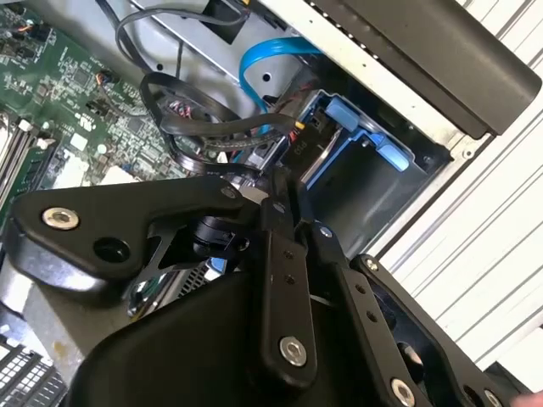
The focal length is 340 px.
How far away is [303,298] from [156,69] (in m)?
0.28

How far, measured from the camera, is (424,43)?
137mm

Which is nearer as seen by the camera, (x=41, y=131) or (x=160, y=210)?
(x=160, y=210)

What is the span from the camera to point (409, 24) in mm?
135

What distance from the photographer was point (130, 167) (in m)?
0.31

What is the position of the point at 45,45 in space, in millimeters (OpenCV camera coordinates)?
(-193, -138, 283)

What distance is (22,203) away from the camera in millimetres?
65

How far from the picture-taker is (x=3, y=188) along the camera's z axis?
1.014 feet

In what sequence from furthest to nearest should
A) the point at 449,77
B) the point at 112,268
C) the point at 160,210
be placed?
the point at 449,77
the point at 160,210
the point at 112,268

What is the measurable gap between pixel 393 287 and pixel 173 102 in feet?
0.81

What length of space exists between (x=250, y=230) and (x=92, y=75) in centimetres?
26.5

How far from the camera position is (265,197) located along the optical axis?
4.88 inches

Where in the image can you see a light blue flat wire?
(254, 54)

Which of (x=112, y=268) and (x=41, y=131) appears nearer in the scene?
(x=112, y=268)

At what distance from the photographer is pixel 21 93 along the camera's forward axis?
29.6cm

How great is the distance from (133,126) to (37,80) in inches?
3.55

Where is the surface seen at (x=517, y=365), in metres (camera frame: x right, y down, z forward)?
(0.387, 0.251, 0.524)

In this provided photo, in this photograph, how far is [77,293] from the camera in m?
0.06
